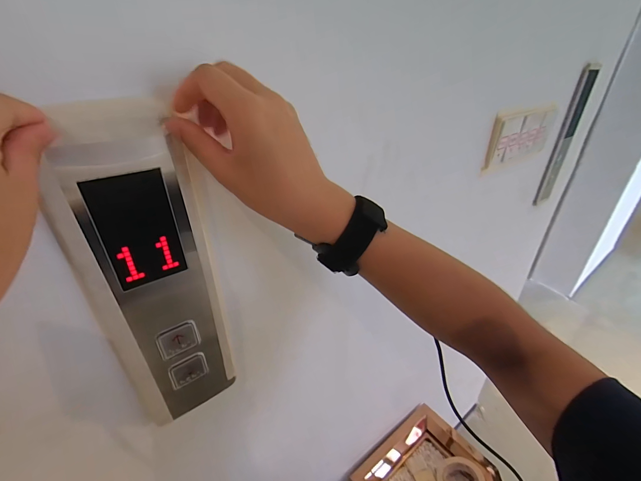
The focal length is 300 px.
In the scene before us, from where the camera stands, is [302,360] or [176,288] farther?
[302,360]

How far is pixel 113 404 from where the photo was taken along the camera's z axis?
28.1 cm

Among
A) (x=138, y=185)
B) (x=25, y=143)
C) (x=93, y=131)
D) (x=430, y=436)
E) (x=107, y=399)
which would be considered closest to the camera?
(x=25, y=143)

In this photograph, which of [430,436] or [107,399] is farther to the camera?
[430,436]

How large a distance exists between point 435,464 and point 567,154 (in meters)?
0.924

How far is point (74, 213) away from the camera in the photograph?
0.196 m

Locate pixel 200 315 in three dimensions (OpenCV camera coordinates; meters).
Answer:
(-0.116, 0.072, 0.288)

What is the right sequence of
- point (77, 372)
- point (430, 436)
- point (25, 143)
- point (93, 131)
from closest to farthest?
point (25, 143), point (93, 131), point (77, 372), point (430, 436)

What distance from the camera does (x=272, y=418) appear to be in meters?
0.478

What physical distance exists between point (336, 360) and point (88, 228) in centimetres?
42.9

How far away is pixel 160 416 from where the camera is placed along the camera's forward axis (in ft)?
0.994

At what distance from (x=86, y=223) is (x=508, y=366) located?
32.2cm

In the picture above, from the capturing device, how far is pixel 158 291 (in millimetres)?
252

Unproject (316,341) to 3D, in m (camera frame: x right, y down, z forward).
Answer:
(-0.006, 0.154, 0.454)

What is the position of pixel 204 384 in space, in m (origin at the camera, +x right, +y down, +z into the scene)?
(-0.126, 0.156, 0.324)

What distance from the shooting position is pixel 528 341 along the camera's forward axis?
23.1cm

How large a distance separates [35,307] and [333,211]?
0.217 m

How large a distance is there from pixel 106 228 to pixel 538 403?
1.083ft

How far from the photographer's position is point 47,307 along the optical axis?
0.701 feet

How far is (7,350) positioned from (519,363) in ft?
1.190

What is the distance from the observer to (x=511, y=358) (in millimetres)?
226

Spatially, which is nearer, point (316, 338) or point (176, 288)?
point (176, 288)

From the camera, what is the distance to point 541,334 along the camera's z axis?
0.771ft
